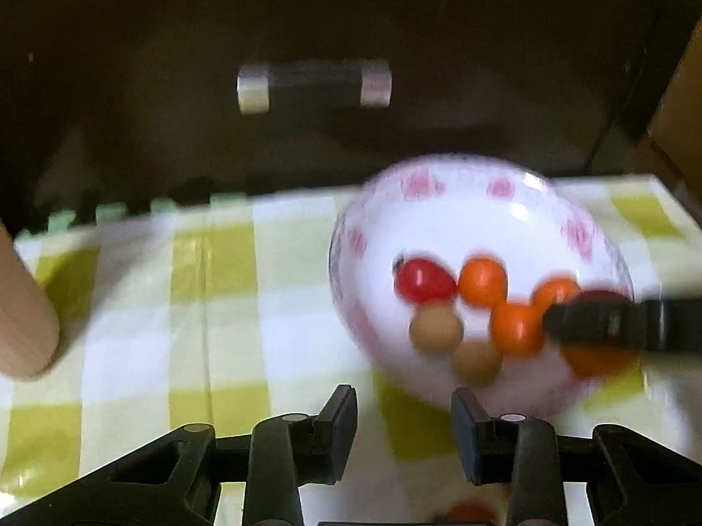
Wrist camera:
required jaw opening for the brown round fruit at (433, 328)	2.8 centimeters
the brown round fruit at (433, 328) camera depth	22.9 centimeters
